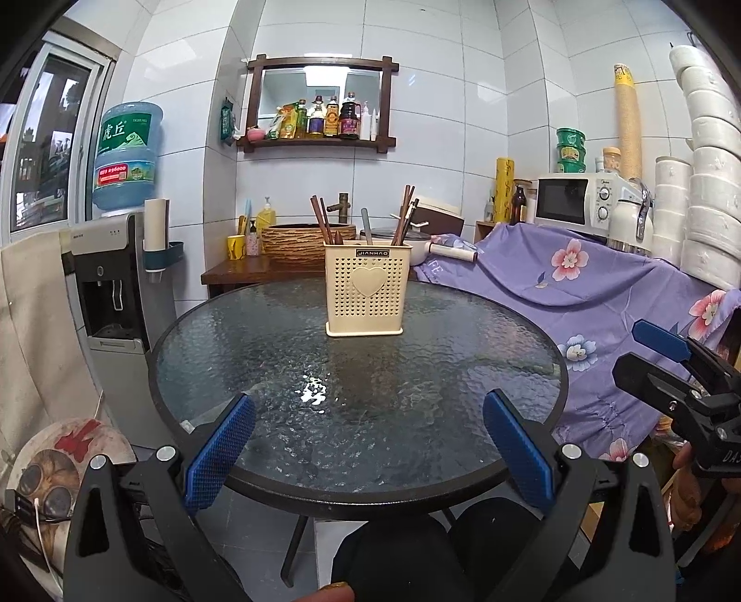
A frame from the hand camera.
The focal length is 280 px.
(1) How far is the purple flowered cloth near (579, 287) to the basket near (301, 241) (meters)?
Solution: 0.951 m
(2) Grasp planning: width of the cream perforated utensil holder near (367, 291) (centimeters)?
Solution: 13.1 cm
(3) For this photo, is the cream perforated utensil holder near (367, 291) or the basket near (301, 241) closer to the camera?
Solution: The cream perforated utensil holder
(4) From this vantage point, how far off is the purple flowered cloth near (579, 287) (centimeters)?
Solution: 72.5 cm
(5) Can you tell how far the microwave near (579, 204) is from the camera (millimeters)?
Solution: 824 mm
